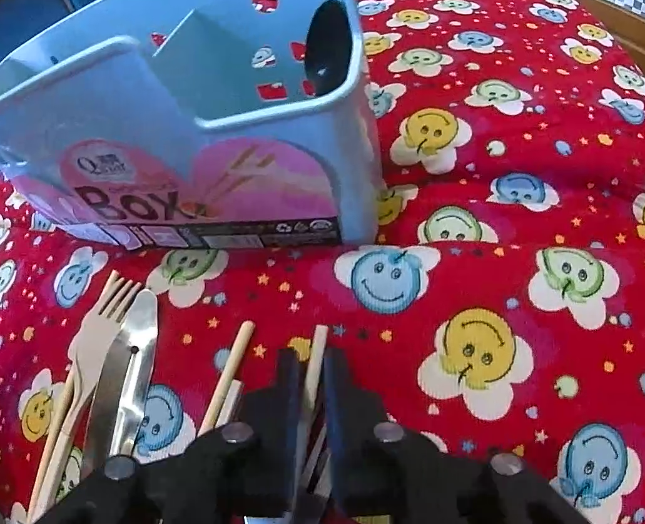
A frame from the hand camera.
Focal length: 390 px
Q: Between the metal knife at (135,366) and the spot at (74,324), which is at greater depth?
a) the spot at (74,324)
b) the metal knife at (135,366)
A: a) the spot at (74,324)
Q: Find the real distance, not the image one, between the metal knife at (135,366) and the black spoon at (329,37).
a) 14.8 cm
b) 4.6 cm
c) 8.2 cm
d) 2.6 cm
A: a) 14.8 cm
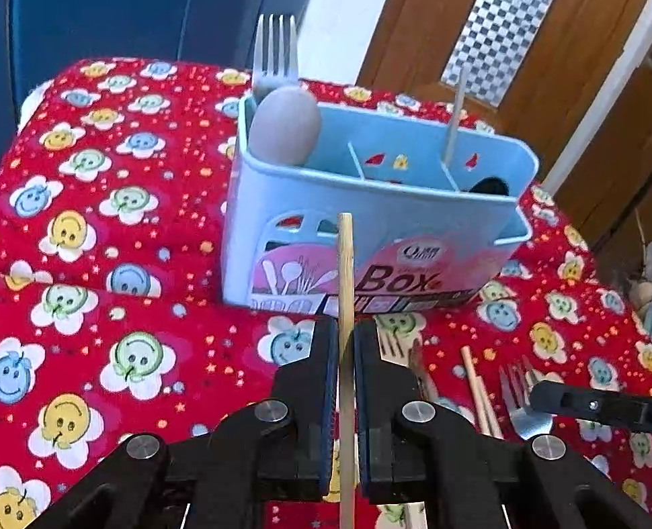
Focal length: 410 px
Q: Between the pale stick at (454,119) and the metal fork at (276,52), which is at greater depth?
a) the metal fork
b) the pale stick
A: b) the pale stick
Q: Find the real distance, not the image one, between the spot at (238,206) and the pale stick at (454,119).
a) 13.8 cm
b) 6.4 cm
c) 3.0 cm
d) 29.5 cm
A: a) 13.8 cm
